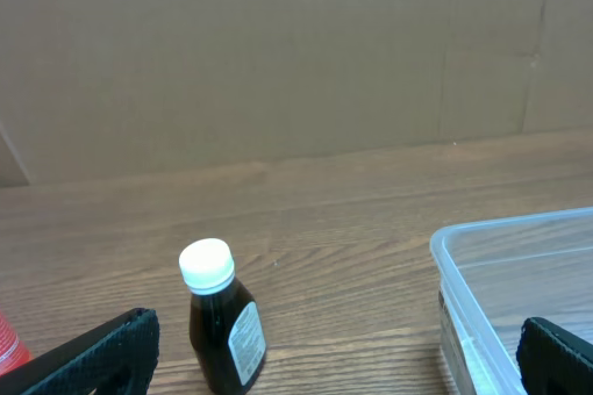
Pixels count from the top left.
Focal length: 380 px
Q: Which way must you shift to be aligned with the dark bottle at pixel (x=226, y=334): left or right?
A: Measured against the claw, the dark bottle at pixel (x=226, y=334) lies left.
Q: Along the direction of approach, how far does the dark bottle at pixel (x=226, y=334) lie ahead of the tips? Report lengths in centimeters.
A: Ignoring sideways offset, the dark bottle at pixel (x=226, y=334) is ahead of the fingertips along the tool axis by 10.0 centimeters.
